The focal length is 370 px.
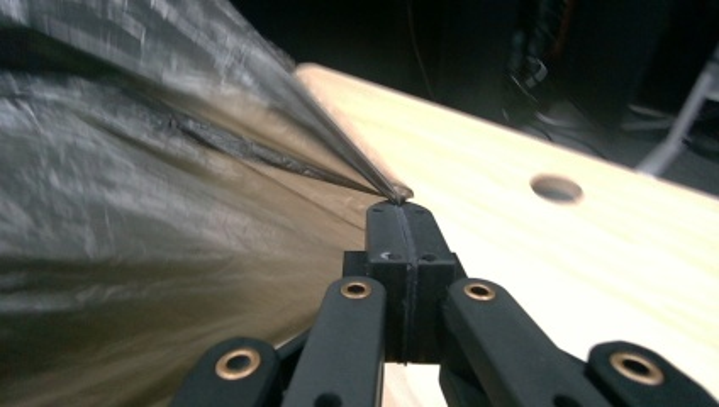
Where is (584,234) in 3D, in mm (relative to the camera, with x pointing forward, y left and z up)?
(323, -198, -28)

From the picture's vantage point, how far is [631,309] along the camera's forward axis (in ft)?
0.855

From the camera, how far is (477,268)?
300 millimetres

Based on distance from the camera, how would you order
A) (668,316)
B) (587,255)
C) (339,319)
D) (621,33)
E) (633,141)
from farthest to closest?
(633,141)
(621,33)
(587,255)
(668,316)
(339,319)

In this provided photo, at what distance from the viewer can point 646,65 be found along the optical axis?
133.4cm

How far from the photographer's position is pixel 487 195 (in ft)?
1.230

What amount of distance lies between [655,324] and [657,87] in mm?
2113

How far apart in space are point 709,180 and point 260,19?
1822 millimetres

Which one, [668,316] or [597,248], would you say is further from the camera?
[597,248]

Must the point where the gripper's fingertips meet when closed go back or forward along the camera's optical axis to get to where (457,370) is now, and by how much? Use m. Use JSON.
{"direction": "back", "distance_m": 0.043}

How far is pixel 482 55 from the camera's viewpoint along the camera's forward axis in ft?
4.864

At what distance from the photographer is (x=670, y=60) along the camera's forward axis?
1.717m

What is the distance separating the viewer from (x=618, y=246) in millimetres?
310

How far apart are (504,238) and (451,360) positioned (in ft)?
0.908

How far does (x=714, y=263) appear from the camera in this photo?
0.288 m

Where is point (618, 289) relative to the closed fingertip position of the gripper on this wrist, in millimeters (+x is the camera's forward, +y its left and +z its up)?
(163, -186, -58)

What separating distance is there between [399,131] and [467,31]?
1.179 metres

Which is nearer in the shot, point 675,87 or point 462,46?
point 462,46

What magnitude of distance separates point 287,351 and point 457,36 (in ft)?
5.346

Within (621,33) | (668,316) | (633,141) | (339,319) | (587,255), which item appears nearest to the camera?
(339,319)

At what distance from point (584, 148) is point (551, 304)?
171.0cm

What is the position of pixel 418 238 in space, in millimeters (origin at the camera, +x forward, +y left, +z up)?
(88, -14, -8)

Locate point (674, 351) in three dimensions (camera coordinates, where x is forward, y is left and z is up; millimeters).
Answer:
(235, -202, -95)

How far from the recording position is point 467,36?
1464 mm

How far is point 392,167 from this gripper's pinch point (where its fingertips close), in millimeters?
321

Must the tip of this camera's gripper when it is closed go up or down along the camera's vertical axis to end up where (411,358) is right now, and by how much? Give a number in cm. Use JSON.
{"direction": "down", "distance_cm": 2.8}

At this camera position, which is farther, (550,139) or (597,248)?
(550,139)
